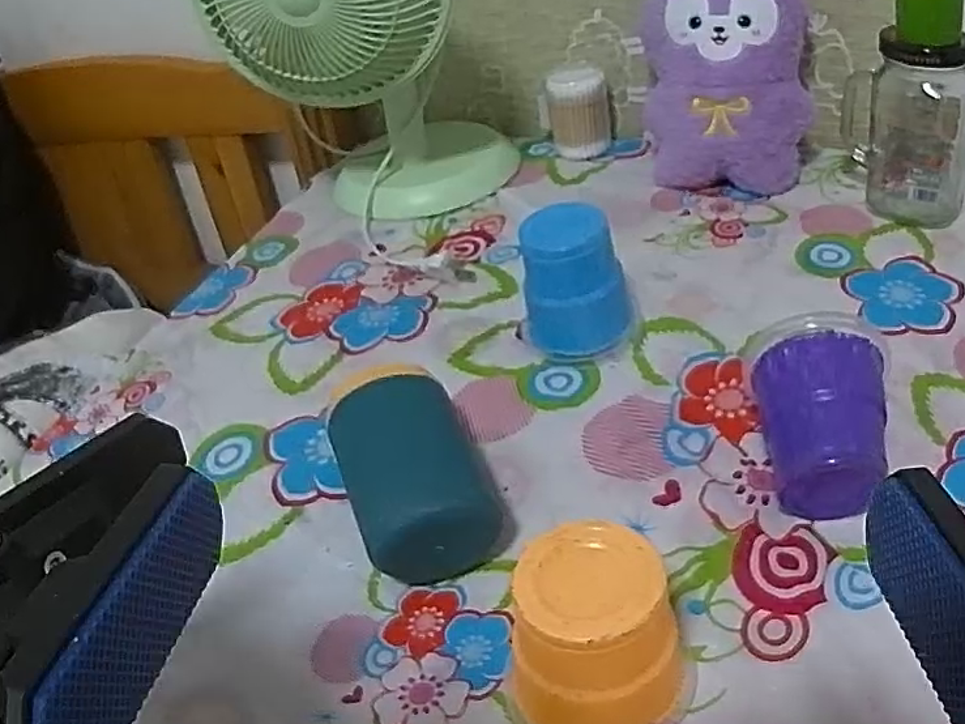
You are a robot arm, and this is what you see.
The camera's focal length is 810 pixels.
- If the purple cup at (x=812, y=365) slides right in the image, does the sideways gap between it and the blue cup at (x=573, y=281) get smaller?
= no
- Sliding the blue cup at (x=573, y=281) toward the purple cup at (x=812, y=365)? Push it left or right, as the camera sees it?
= right
